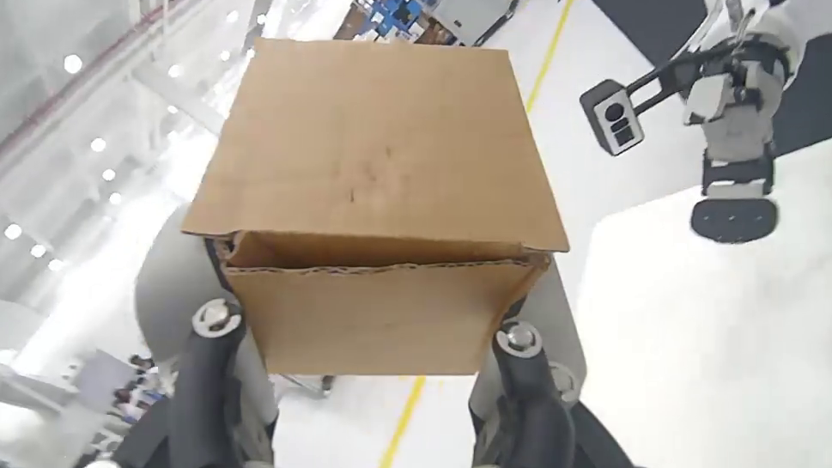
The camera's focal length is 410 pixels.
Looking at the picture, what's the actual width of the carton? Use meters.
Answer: roughly 0.085 meters
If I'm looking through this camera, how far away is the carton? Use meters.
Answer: Estimated at 0.094 meters.
